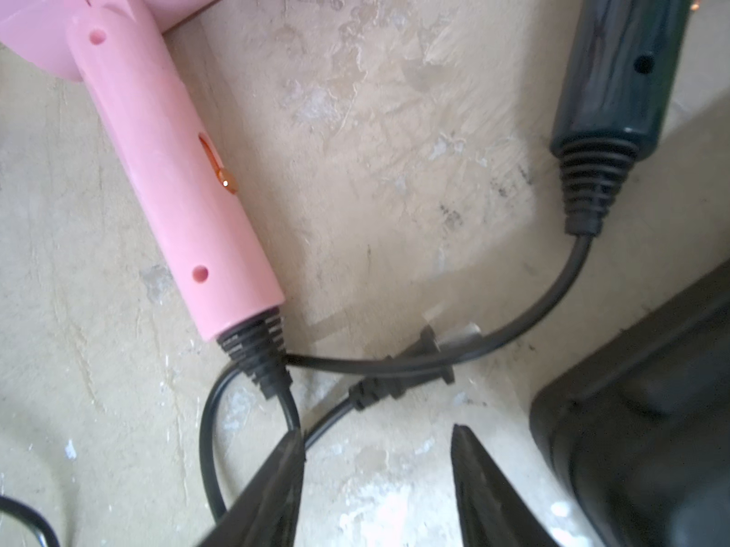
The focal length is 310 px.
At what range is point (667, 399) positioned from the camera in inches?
2.59

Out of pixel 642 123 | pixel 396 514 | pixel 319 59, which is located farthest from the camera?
pixel 319 59

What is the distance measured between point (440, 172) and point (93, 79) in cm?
14.2

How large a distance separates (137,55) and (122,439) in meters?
0.155

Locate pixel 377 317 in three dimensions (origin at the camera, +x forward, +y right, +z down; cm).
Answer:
(13.3, 0.6, 1.8)

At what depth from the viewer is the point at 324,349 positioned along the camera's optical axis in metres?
0.136

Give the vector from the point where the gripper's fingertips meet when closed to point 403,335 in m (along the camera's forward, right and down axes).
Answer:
(0.036, 0.012, -0.026)

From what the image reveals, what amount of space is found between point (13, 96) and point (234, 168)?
14.3 cm

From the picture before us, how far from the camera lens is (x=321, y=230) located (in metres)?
0.140

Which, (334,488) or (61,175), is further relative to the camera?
(61,175)

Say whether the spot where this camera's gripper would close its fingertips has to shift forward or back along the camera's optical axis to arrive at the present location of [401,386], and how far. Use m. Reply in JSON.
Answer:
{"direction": "forward", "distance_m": 0.027}

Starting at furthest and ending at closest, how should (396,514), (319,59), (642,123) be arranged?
(319,59) → (396,514) → (642,123)

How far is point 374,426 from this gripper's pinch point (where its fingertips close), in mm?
36

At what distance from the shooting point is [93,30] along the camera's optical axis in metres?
0.124

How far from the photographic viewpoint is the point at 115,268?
15.7 cm

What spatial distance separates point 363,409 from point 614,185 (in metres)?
0.121

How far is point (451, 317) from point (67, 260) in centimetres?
19.2

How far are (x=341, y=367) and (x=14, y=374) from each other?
173mm

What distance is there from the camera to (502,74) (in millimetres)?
134

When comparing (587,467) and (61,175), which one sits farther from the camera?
(61,175)

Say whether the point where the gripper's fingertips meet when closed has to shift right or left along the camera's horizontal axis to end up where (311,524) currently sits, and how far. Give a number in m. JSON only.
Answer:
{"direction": "left", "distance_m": 0.026}

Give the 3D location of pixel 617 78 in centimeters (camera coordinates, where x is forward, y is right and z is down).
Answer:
(9.6, 8.2, -5.9)

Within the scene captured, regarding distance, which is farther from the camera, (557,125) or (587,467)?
(557,125)

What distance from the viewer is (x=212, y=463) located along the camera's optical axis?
0.136 m

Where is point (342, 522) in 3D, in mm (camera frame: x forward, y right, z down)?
(129, -9, 97)

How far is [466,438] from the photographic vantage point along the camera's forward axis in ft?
0.280

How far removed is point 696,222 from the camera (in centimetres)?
11.3
